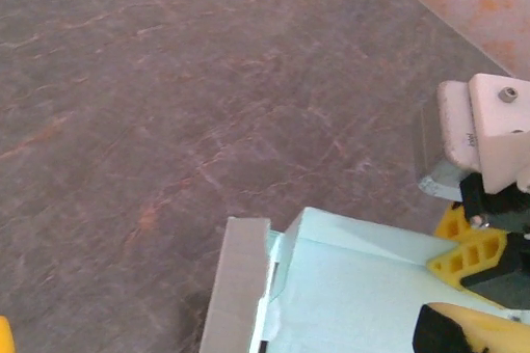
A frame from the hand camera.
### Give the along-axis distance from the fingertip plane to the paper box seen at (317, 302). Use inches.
I'd say 4.5 in.

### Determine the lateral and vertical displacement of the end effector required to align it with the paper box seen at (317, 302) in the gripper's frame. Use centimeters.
Move the gripper 6.2 cm to the right and 9.9 cm down.

